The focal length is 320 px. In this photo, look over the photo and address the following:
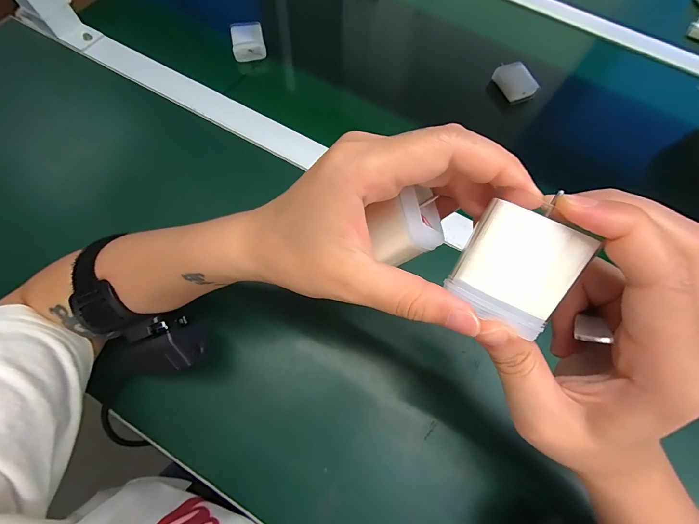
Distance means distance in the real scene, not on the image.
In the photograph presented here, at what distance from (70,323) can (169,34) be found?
0.66 metres

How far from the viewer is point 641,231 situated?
10.2cm

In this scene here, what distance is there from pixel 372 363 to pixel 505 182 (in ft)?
0.74

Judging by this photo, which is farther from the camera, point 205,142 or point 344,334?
point 205,142

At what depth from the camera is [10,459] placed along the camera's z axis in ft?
0.54

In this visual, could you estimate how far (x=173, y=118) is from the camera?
698 mm

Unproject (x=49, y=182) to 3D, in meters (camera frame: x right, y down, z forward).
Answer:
(-0.608, -0.161, 0.642)

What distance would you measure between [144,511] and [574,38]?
254.7 centimetres

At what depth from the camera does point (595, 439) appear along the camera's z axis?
12.9cm

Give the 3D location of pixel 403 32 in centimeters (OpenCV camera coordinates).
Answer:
(28.8, -121.2, 167.1)

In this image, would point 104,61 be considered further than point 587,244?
Yes

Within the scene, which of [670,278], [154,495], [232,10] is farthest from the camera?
[232,10]

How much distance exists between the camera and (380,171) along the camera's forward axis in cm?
12.0

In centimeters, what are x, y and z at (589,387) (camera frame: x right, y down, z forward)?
(10.0, 5.3, 13.2)

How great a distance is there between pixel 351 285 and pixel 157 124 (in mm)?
755

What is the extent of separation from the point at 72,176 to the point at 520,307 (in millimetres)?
881

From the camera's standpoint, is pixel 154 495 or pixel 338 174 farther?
pixel 154 495

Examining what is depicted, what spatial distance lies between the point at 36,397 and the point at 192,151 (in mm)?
738

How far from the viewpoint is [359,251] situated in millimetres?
138

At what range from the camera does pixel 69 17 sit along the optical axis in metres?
0.43

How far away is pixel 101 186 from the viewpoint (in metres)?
0.73

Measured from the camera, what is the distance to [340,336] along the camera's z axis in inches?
12.14

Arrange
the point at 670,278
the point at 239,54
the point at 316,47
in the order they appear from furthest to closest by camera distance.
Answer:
the point at 316,47 > the point at 239,54 > the point at 670,278
